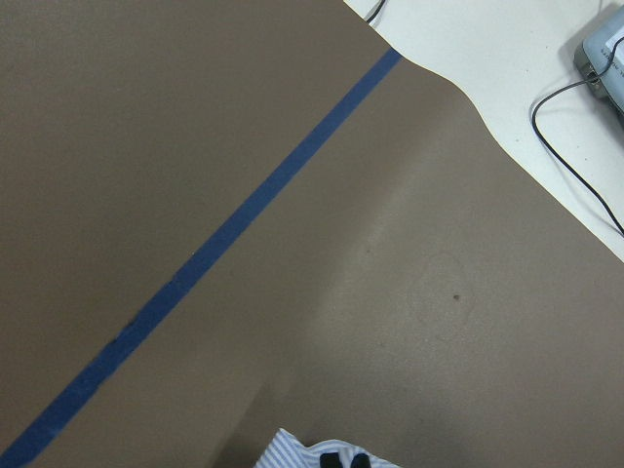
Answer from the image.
the depth at the surface at (409,251) (cm)? Answer in a sentence. The camera is 25.9 cm from the surface at (409,251).
For the surface at (437,126) and the surface at (47,149), which is farther from the camera? Answer in a sentence. The more distant is the surface at (437,126).
Give me the depth of the surface at (571,420). In cm, please. Tell me briefly. About 26.4 cm.
Tell me how far into the scene the surface at (253,330) sits, measured from the camera. In cm, please. Tell me briefly. 21.3 cm or so.
What's the depth of the surface at (543,242) in this frame (cm)? Answer in a sentence. It's 30.0 cm away.
what depth is the surface at (160,375) at
In cm, please. Answer in a sentence. Its depth is about 19.3 cm.
